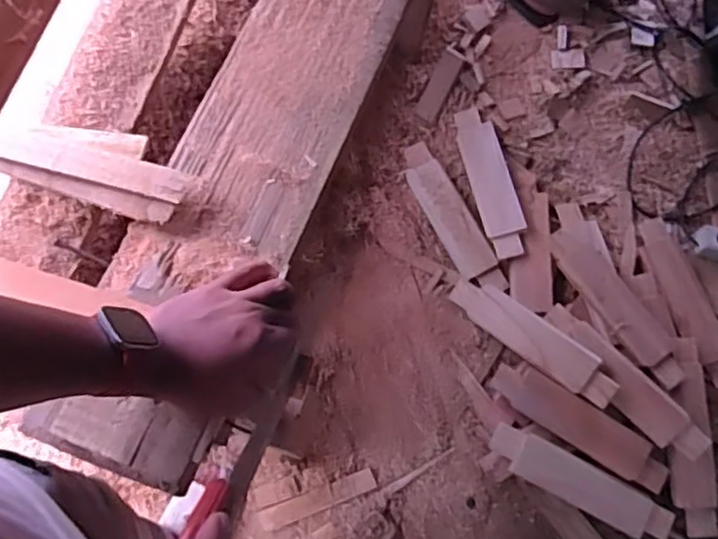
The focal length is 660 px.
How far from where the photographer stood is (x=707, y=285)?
1298 mm

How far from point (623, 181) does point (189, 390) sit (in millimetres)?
1115

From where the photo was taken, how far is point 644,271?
4.247 ft

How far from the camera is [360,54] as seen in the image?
0.693m

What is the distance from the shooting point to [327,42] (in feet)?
2.299

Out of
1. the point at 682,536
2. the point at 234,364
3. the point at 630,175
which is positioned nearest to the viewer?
the point at 234,364

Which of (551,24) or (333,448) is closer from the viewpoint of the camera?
(333,448)

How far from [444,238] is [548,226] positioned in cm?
20.9

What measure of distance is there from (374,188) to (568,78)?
19.47 inches

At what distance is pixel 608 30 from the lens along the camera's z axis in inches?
55.95

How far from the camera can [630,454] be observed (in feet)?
3.861

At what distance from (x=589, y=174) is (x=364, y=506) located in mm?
804

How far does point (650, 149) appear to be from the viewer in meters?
1.375

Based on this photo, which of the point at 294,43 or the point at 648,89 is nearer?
the point at 294,43

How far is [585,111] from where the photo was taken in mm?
1393

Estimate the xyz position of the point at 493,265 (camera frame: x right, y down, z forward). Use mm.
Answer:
(262, -8, 1285)

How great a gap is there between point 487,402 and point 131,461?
32.27 inches

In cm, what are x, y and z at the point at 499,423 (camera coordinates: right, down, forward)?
(26.0, 28.5, 122.0)

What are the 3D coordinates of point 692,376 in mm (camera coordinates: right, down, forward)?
(612, 197, 1206)

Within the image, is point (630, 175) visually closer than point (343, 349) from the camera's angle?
No

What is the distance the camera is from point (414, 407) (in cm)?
124.4

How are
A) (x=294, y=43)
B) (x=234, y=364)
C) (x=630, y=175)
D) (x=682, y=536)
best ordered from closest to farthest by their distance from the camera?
(x=234, y=364) < (x=294, y=43) < (x=682, y=536) < (x=630, y=175)

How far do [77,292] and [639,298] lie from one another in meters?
1.034
